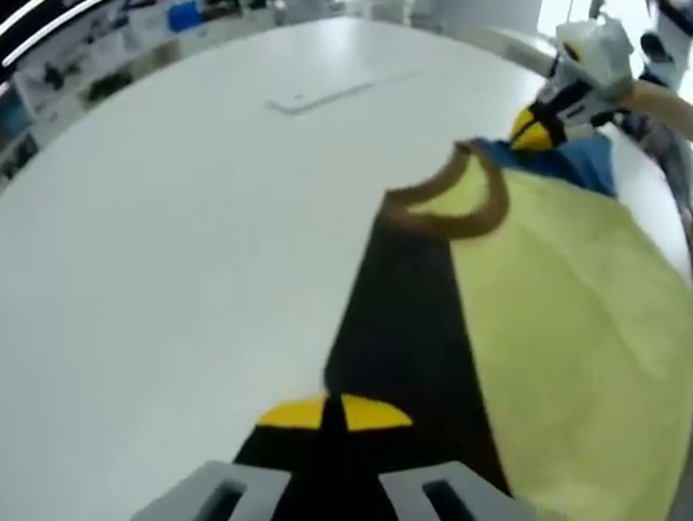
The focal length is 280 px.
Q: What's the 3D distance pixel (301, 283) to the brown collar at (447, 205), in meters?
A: 0.118 meters
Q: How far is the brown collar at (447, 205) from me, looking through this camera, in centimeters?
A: 19.4 centimeters
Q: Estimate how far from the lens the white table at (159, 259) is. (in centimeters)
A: 16.7 centimeters
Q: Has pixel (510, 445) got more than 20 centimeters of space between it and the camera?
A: no
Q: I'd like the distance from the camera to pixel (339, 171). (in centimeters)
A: 21.7 centimeters
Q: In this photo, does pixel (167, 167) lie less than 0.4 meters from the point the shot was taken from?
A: yes
